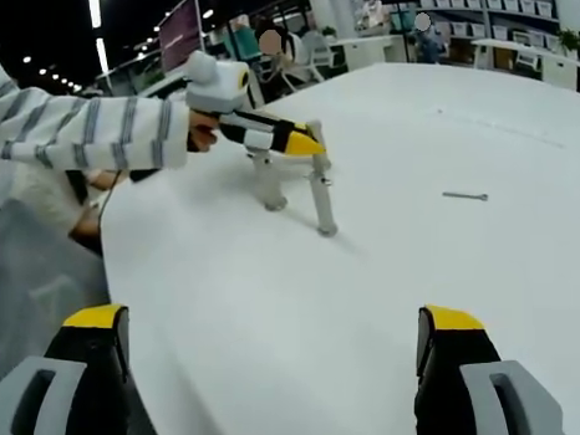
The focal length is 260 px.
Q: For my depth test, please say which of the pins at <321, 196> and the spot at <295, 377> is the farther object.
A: The pins at <321, 196>
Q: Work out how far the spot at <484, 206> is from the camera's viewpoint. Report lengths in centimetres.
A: 21.6 centimeters
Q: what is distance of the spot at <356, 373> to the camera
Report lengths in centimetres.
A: 14.1 centimeters
